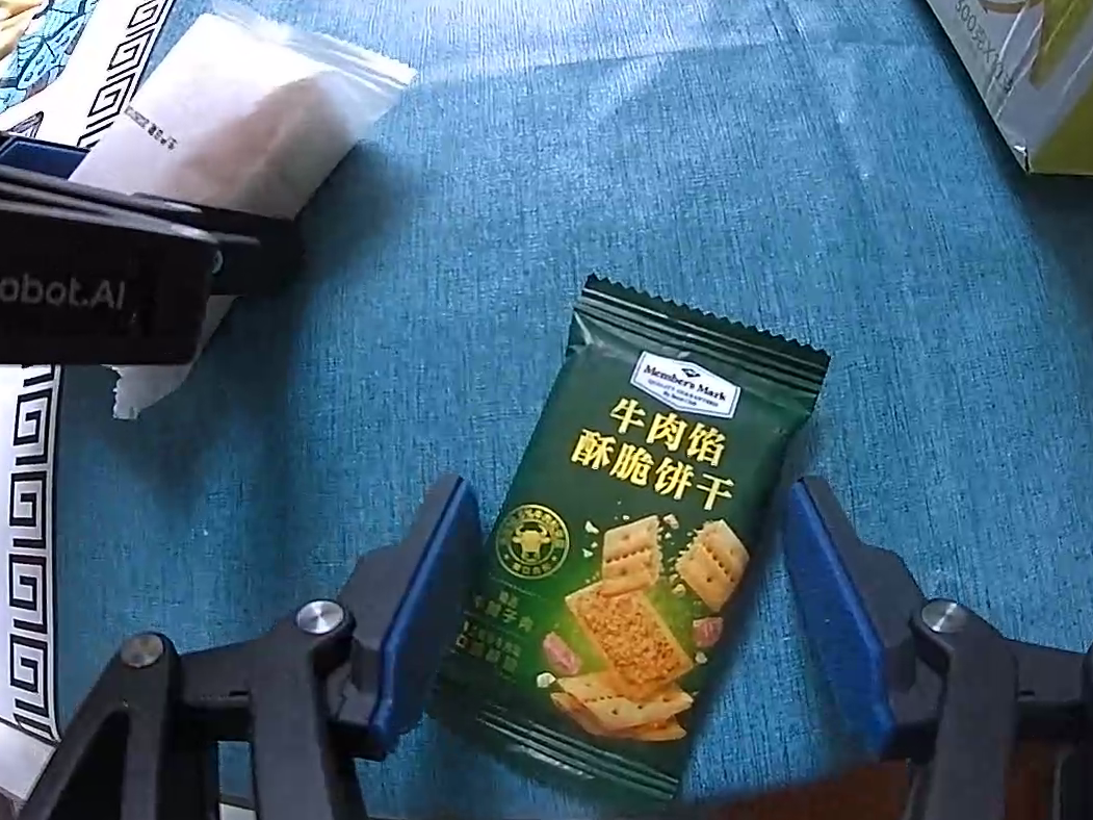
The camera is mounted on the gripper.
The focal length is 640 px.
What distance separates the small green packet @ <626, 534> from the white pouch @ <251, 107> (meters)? 0.128
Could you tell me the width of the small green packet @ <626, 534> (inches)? 1.8
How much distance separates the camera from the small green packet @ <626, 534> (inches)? 4.2
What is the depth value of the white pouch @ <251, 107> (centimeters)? 12.7
